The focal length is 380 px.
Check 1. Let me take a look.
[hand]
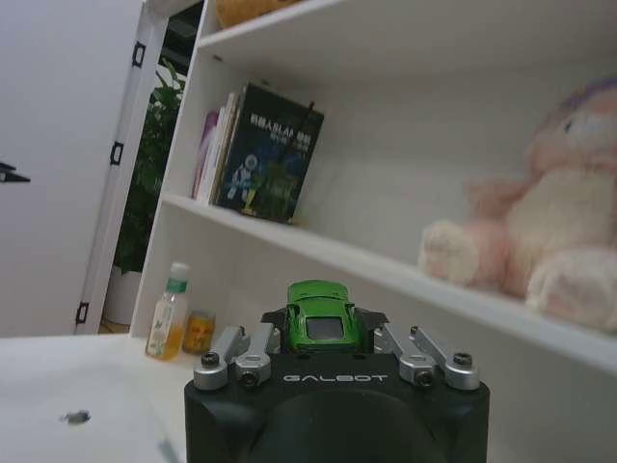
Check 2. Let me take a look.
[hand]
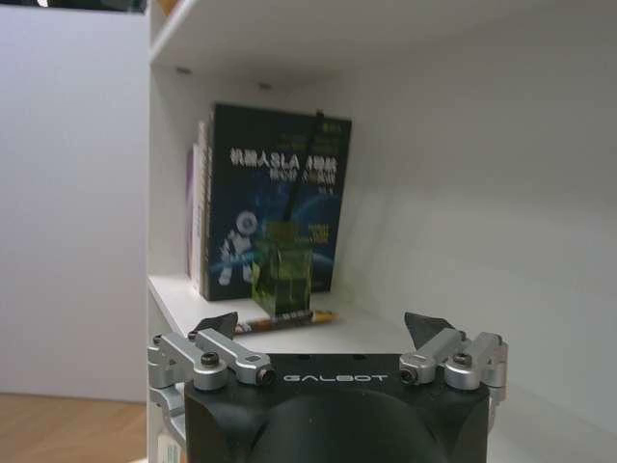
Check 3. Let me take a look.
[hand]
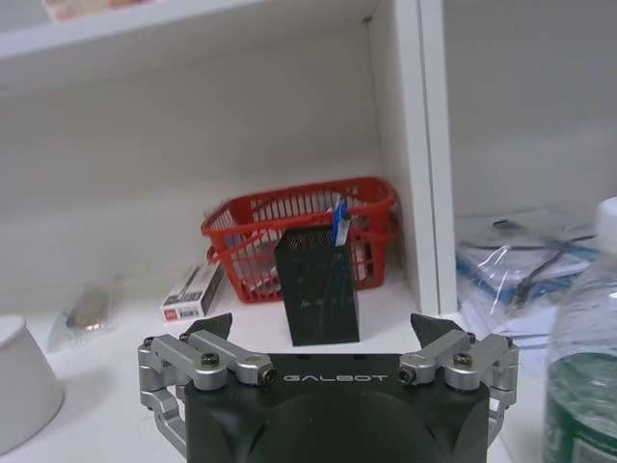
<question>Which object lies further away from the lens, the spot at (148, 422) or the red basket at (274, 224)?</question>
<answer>The red basket at (274, 224)</answer>
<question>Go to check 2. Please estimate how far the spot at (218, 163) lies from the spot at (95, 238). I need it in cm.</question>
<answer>76.9 centimeters</answer>
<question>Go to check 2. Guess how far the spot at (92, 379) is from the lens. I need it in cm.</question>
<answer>116.0 centimeters</answer>
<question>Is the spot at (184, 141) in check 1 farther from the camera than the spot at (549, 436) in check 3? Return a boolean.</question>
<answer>True</answer>
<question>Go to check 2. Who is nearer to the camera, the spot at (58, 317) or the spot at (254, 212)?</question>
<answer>The spot at (254, 212)</answer>
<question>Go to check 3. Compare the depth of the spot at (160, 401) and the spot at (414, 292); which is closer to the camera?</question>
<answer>The spot at (160, 401)</answer>
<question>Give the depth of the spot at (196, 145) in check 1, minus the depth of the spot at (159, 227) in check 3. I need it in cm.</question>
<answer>18.0 centimeters</answer>
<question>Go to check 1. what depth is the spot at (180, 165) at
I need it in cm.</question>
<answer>82.3 centimeters</answer>
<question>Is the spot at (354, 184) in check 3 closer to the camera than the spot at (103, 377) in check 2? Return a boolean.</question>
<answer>True</answer>
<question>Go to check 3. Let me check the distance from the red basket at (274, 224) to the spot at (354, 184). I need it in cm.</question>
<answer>20.3 centimeters</answer>
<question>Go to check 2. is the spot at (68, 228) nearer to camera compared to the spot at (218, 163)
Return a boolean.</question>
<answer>False</answer>
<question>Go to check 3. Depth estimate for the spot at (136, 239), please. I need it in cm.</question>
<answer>66.9 centimeters</answer>
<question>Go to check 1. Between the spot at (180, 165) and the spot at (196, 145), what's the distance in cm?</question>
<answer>5.8 centimeters</answer>
